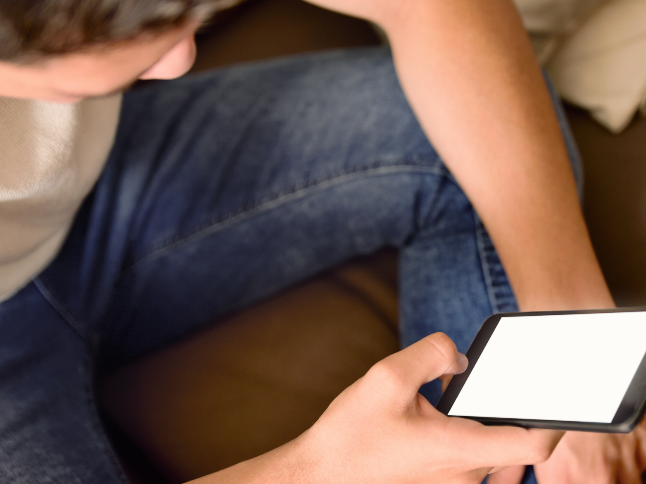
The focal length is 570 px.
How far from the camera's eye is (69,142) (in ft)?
2.09

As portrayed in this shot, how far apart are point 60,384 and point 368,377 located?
1.30 feet

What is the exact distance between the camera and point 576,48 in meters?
0.82

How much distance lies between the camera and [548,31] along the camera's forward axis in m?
0.82

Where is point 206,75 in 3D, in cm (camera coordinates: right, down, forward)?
(-17, -25, 86)

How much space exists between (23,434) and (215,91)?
483mm

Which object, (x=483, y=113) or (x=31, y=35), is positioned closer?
(x=31, y=35)

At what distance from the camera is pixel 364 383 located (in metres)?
0.42

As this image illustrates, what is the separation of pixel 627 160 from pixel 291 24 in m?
0.63

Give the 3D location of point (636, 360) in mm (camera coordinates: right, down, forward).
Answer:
(247, 93, 430)

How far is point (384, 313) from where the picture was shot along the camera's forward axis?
76 cm

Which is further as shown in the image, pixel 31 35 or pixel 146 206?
pixel 146 206

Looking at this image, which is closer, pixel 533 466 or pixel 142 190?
pixel 533 466

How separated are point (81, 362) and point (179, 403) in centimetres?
13

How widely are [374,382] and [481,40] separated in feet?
1.44

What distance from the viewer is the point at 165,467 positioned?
2.30ft

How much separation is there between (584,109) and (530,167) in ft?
0.93

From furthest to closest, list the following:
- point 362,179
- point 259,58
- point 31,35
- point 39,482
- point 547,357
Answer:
point 259,58, point 362,179, point 39,482, point 547,357, point 31,35

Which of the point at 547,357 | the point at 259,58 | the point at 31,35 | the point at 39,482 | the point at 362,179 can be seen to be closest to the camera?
the point at 31,35

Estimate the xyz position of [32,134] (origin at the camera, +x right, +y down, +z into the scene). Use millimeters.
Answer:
(-302, -112, 619)

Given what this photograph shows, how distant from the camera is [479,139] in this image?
25.3 inches

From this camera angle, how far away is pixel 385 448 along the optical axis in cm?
43

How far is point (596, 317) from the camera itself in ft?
1.55
